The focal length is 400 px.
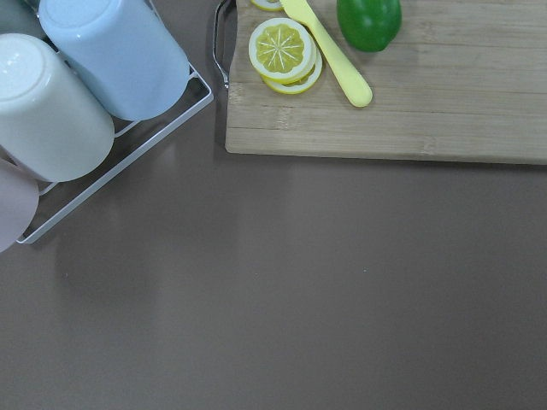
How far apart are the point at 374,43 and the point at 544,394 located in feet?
1.127

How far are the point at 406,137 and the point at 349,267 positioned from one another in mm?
131

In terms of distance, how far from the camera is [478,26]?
1.246ft

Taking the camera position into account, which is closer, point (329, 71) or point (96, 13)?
point (96, 13)

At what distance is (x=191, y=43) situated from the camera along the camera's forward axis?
398 millimetres

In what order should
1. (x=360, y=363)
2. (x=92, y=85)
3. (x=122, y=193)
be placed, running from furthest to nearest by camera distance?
(x=122, y=193)
(x=360, y=363)
(x=92, y=85)

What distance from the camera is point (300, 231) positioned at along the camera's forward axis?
371mm

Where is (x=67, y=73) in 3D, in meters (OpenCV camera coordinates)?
(-0.128, -0.083, 0.245)

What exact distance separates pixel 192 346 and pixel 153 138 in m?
0.196

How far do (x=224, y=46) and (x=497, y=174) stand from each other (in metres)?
0.290

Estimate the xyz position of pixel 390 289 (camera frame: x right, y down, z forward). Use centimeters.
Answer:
(10.6, 7.5, 36.2)

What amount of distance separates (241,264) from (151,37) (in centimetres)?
20.3

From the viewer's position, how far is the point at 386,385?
0.352m

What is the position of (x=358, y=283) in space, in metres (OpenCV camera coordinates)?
(0.077, 0.069, 0.364)

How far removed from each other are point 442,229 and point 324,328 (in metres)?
0.142

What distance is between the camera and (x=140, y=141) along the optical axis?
38.4cm

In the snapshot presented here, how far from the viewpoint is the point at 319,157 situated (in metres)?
0.379

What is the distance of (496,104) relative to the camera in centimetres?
37.0

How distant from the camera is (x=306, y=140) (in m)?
0.369

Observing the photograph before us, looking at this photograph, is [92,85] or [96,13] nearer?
[96,13]

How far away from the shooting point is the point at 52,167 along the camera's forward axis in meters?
0.277

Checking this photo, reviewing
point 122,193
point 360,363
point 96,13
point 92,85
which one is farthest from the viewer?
point 122,193

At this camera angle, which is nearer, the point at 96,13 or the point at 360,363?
the point at 96,13
